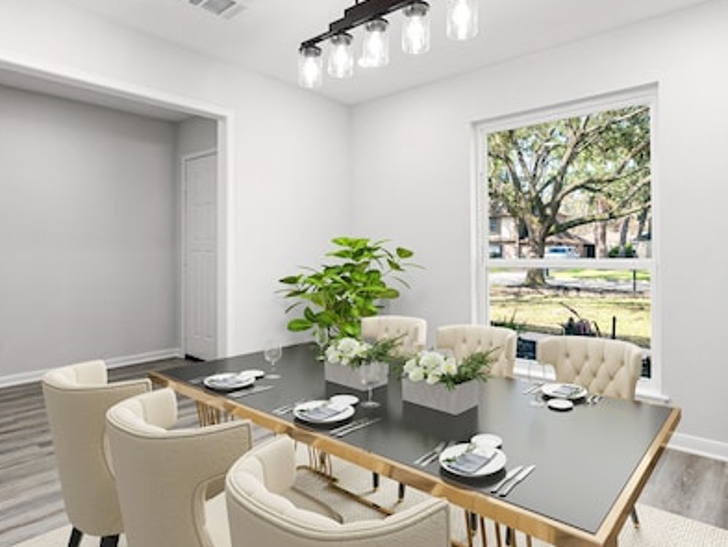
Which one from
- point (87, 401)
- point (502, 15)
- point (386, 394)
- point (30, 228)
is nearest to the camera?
point (87, 401)

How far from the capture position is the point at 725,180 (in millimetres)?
2909

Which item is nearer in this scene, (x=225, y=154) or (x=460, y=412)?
(x=460, y=412)

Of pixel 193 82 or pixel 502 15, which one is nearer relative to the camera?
pixel 502 15

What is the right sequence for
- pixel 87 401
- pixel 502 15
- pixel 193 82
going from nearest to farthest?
pixel 87 401 → pixel 502 15 → pixel 193 82

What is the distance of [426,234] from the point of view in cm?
436

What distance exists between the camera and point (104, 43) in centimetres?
324

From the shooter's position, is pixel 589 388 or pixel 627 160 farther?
pixel 627 160

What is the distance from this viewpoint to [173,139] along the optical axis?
19.4 feet

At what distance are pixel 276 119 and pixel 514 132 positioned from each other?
2011mm

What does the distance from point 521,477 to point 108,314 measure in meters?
5.22

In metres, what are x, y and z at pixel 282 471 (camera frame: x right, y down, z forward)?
(-0.19, 0.46, 1.17)

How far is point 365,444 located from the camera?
1.51 meters

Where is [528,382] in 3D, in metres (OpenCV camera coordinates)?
(0.70, 0.46, 2.12)

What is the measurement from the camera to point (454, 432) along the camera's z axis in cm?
158

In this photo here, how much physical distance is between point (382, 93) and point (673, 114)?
2.43 metres

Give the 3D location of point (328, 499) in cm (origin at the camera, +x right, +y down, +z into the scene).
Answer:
(-18, 114, 256)

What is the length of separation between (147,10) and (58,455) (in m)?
2.71

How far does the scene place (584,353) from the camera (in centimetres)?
227

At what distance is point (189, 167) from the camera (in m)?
5.76

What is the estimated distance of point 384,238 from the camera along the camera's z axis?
15.3 feet

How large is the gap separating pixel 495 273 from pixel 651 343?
1243 mm

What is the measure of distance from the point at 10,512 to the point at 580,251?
12.3ft
